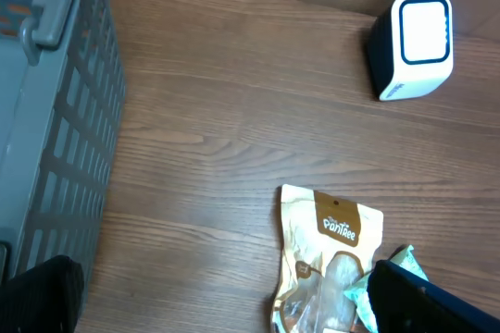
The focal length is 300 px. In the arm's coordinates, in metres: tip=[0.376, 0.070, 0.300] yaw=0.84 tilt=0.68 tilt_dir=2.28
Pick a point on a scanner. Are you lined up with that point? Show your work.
Scanner: at (416, 46)
Going straight down, the gripper lands at: (197, 244)
Error right in the picture ~ 0.282 m
Error up in the picture ~ 0.257 m
Picture right, in the arm's axes = (cos(yaw), sin(yaw)) = (cos(0.84), sin(0.84)) = (0.667, 0.745)
Picture up, in the arm's axes = (-sin(yaw), cos(yaw)) = (-0.745, 0.667)
Move = error right * picture right + error up * picture up = 0.282 * (0.667, 0.745) + 0.257 * (-0.745, 0.667) = (-0.003, 0.382) m
Target = tip + move = (0.376, 0.070) + (-0.003, 0.382) = (0.373, 0.452) m
Distance to move = sqrt((-0.003)**2 + 0.382**2) = 0.382 m
Lined up (within 0.02 m)? 0.382 >= 0.02, so no
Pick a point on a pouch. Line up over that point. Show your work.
Pouch: at (332, 245)
Going straight down, the gripper lands at: (197, 244)
Error right in the picture ~ 0.164 m
Error up in the picture ~ -0.001 m
Picture right, in the arm's axes = (cos(yaw), sin(yaw)) = (cos(0.84), sin(0.84)) = (0.667, 0.745)
Picture up, in the arm's axes = (-sin(yaw), cos(yaw)) = (-0.745, 0.667)
Move = error right * picture right + error up * picture up = 0.164 * (0.667, 0.745) + (-0.001) * (-0.745, 0.667) = (0.110, 0.122) m
Target = tip + move = (0.376, 0.070) + (0.110, 0.122) = (0.486, 0.192) m
Distance to move = sqrt(0.110**2 + 0.122**2) = 0.164 m
Already lined up (within 0.02 m)? 0.164 >= 0.02, so no
